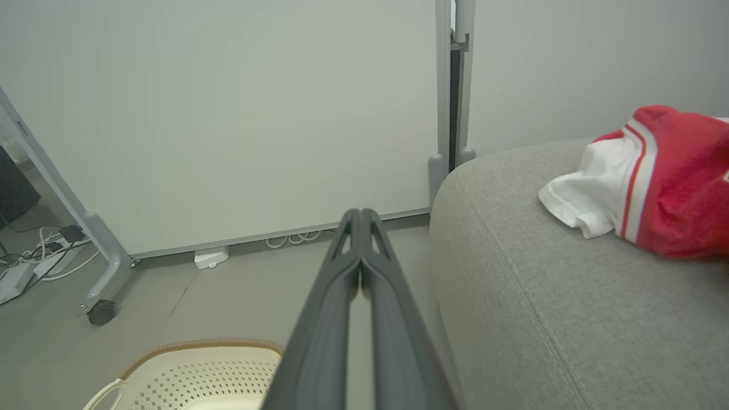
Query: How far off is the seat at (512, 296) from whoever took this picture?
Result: 243mm
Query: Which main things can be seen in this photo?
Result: Gripper fingers, white panels on a wheeled frame, a grey upholstered seat, red and white fabric, a cream basket, and cables
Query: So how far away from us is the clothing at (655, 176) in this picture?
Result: 201mm
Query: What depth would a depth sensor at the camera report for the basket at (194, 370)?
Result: 470mm
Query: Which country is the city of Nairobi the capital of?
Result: Nairobi is the capital of Kenya.
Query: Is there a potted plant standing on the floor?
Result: No, there isn't one.
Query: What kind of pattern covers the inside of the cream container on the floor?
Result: It is covered with rows of small holes.
